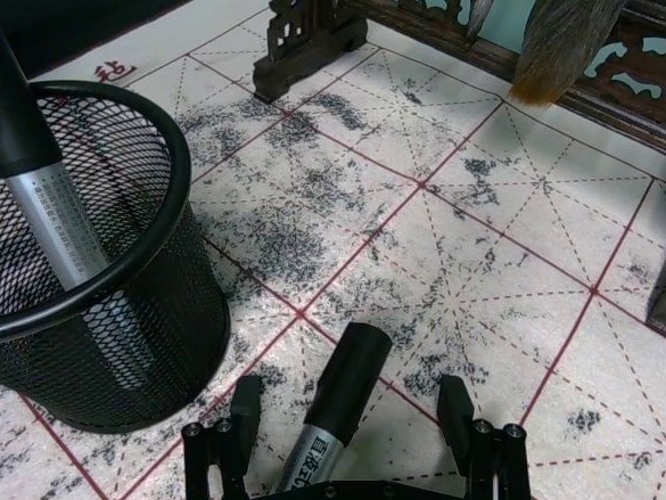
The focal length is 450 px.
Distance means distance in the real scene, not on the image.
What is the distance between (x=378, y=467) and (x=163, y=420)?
0.084 metres

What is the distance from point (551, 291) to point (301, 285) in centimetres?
11.8

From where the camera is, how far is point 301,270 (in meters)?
0.213

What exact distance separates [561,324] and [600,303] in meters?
0.024

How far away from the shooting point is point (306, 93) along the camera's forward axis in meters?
0.290

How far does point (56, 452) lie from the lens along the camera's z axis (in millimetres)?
165

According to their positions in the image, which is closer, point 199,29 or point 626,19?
point 626,19

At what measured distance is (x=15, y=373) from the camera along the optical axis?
0.392 feet

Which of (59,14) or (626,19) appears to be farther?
(59,14)

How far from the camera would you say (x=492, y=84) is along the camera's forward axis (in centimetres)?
29.8

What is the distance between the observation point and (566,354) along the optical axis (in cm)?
19.4

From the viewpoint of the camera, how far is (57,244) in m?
0.136

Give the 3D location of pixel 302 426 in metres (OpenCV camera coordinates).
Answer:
(-0.012, 0.069, 0.174)

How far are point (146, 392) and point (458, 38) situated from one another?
21.4cm

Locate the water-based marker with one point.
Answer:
(348, 368)

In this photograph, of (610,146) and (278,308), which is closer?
(278,308)

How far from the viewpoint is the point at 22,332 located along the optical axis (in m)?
0.093

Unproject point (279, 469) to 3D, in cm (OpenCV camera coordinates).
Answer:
(-2.0, 8.1, 16.5)
